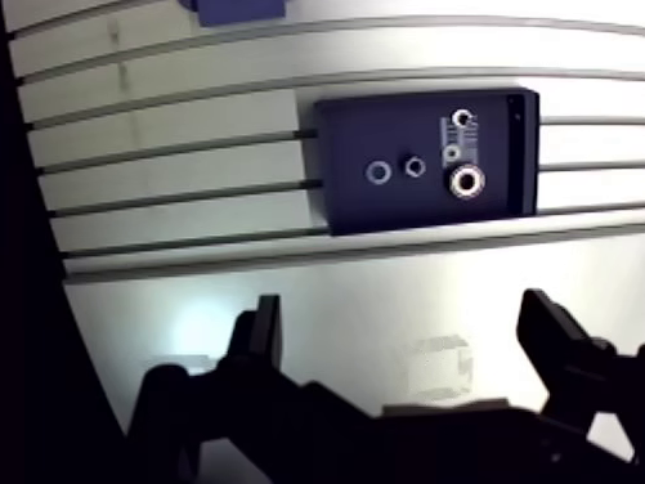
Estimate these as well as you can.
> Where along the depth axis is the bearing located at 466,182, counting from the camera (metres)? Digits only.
0.469
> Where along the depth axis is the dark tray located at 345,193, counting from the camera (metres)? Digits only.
0.474
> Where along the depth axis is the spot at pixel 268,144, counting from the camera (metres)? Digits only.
0.459
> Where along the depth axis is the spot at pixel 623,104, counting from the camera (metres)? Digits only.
0.443
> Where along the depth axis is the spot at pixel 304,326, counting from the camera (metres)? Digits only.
0.533
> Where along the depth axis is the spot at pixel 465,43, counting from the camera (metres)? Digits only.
0.421
